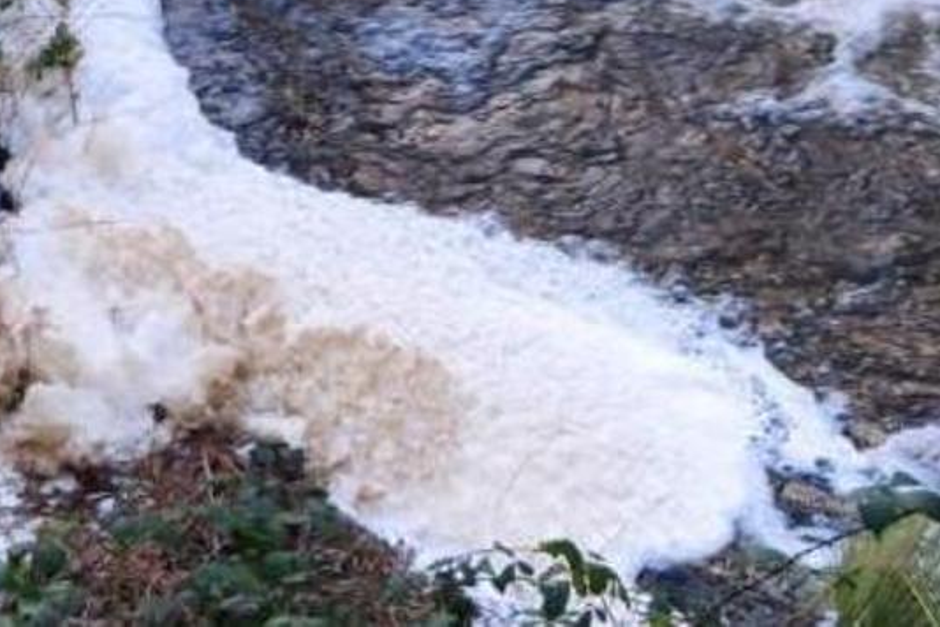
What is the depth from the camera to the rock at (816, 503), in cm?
610.9
